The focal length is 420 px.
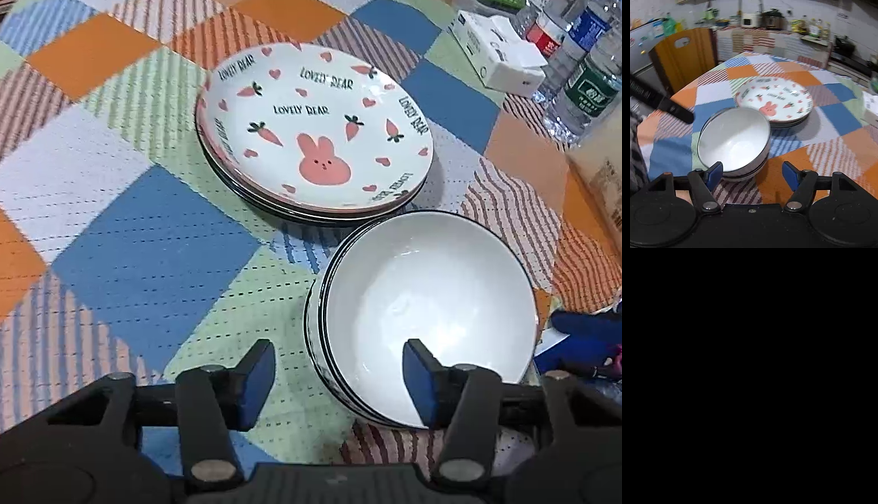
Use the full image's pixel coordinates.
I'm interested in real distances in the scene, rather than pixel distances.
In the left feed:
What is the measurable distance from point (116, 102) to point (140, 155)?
0.08 metres

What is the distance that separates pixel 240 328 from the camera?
0.28 metres

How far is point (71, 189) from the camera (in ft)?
0.99

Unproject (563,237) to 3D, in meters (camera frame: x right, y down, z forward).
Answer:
(0.274, -0.015, 0.403)

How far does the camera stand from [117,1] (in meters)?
0.44

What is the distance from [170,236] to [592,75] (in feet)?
1.68

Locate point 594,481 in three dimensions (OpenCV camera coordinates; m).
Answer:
(0.043, 0.036, 0.047)

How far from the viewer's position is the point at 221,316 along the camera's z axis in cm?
28.4

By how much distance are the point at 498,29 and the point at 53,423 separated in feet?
2.19

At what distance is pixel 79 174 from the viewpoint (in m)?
0.31

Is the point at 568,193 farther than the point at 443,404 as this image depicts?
Yes

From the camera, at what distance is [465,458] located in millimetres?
61

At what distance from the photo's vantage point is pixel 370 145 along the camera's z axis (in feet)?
1.19

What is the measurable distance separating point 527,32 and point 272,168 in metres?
0.50

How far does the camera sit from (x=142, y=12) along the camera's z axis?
0.44m

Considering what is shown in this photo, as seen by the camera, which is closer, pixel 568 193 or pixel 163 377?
pixel 163 377

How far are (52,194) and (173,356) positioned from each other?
0.17 meters

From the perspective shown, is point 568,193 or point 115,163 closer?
point 115,163

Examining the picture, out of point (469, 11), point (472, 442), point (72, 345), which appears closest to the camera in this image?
point (472, 442)

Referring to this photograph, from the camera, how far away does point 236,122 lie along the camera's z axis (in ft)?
1.10

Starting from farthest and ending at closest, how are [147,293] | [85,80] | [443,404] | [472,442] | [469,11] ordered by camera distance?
[469,11]
[85,80]
[147,293]
[443,404]
[472,442]

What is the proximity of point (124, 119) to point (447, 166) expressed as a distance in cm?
32.0

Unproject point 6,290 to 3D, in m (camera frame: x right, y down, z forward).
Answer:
(-0.224, 0.028, 0.250)
